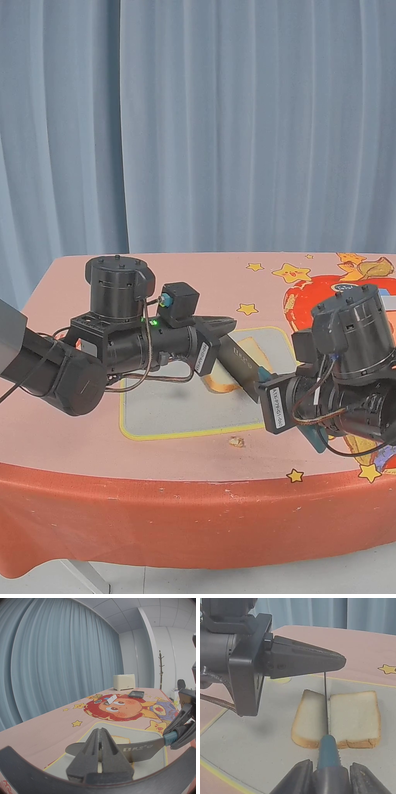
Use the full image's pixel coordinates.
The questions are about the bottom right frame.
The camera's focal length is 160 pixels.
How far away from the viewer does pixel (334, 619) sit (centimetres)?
Maybe 89.4 cm.
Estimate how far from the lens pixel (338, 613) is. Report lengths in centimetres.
86.9 cm or so.
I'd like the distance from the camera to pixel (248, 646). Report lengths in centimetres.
Roughly 10.4 cm.
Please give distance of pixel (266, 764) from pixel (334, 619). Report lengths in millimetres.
They're about 941 mm apart.
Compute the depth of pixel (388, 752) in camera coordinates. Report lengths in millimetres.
Estimated at 139 mm.
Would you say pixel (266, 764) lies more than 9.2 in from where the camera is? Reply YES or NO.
NO
